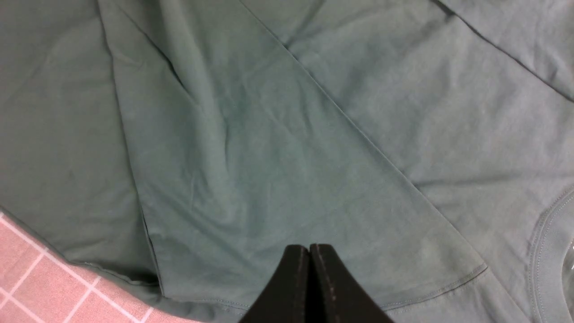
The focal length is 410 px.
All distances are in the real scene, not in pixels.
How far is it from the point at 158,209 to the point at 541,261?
1.003 ft

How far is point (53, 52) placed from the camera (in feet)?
1.180

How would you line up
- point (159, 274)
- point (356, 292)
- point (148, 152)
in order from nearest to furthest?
point (356, 292) → point (159, 274) → point (148, 152)

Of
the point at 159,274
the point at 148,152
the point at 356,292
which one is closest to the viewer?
the point at 356,292

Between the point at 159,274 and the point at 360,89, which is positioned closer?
the point at 159,274

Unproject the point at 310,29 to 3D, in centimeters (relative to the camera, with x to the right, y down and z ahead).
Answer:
(1.3, -12.5, 36.6)

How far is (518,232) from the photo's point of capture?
0.329 m

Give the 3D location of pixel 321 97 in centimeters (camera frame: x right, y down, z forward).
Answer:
(2.2, -6.2, 35.3)

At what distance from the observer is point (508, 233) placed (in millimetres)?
328

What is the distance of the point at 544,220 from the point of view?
33.2cm

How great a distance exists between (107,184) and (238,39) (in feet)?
0.547

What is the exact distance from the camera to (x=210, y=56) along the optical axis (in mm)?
360

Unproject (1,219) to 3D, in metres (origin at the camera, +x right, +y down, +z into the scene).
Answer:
(-0.236, 0.041, 0.327)

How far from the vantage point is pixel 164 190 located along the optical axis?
0.326m

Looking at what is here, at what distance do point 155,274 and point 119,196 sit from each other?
0.069 metres

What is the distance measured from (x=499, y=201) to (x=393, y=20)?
0.597ft

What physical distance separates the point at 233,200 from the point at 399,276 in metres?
0.144

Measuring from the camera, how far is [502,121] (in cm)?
35.0

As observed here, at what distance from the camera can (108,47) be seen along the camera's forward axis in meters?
0.361

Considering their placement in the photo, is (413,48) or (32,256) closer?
(32,256)

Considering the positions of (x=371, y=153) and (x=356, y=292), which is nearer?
(x=356, y=292)

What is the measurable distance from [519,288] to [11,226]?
0.406m

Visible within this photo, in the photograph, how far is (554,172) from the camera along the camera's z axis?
340 millimetres
